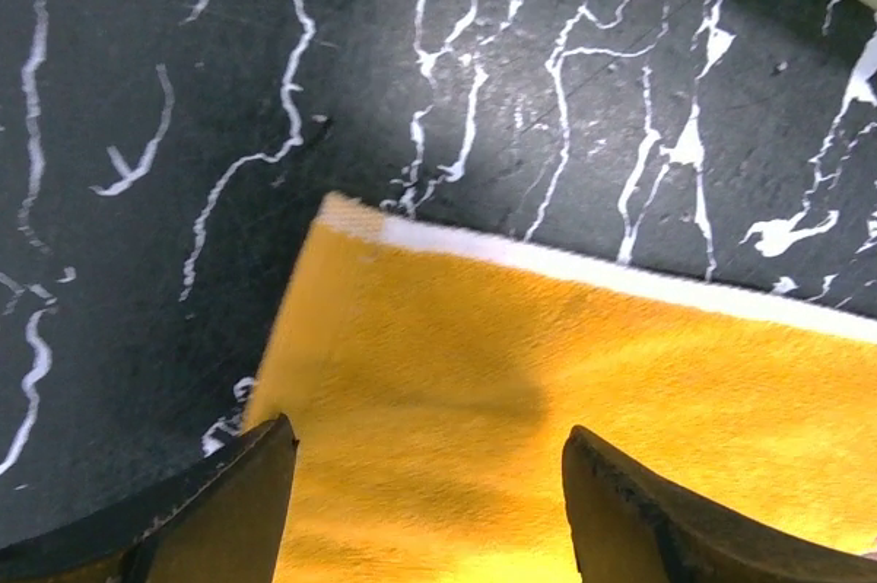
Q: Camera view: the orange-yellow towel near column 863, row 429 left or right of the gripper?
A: right
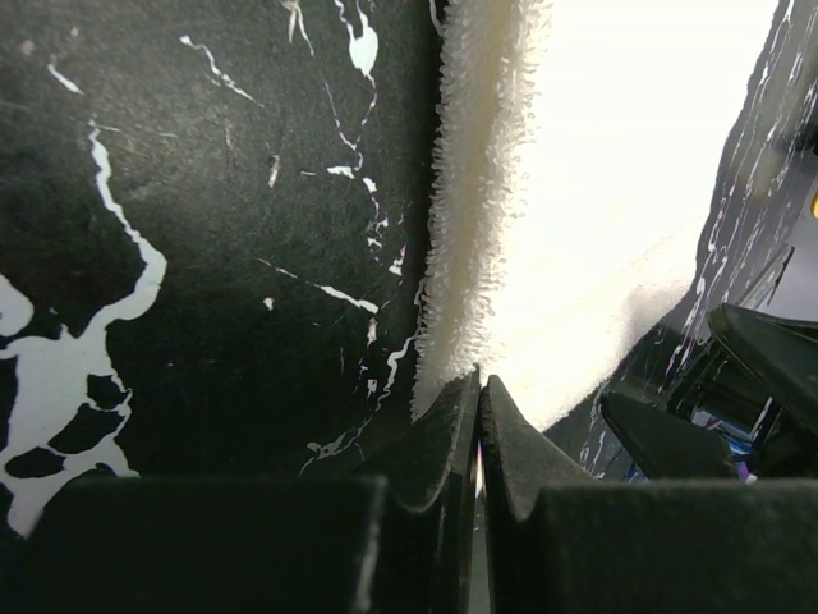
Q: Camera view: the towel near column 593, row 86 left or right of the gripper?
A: right
